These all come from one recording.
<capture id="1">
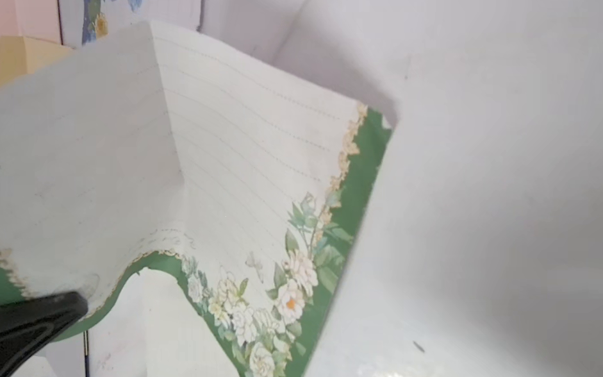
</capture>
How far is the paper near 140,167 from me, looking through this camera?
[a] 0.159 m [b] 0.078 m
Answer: a
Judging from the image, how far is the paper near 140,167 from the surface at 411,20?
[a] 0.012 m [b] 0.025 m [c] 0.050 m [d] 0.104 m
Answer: d
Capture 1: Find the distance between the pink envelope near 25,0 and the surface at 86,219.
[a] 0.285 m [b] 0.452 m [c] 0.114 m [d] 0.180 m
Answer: a
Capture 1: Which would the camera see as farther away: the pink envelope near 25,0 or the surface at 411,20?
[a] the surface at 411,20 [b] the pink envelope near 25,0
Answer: b
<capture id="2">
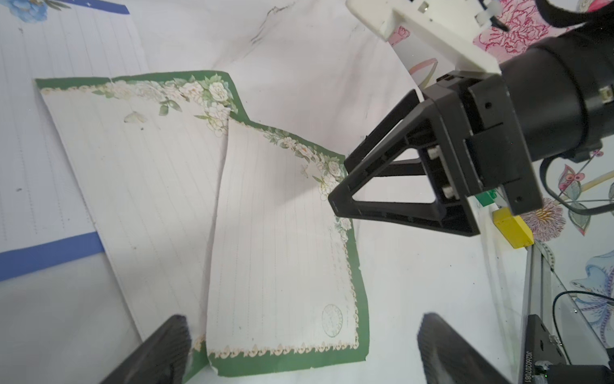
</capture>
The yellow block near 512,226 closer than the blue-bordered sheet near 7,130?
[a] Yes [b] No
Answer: b
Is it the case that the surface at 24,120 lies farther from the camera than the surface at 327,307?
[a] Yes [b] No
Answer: b
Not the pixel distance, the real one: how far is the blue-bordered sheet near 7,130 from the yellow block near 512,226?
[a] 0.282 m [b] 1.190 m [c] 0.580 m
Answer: c
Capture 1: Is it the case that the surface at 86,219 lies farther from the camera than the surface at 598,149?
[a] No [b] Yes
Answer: b
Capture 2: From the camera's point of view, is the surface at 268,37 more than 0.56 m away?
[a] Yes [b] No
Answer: b
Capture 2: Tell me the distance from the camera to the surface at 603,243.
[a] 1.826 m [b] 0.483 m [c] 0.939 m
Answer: b
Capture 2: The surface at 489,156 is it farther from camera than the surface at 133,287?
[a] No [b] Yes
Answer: a
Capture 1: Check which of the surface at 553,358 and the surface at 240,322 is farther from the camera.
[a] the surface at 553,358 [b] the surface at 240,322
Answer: b
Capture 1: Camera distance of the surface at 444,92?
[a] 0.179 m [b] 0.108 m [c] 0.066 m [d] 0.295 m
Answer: b
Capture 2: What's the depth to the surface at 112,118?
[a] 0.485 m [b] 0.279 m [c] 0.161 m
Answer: c
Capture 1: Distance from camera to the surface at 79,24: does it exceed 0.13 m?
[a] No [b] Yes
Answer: b
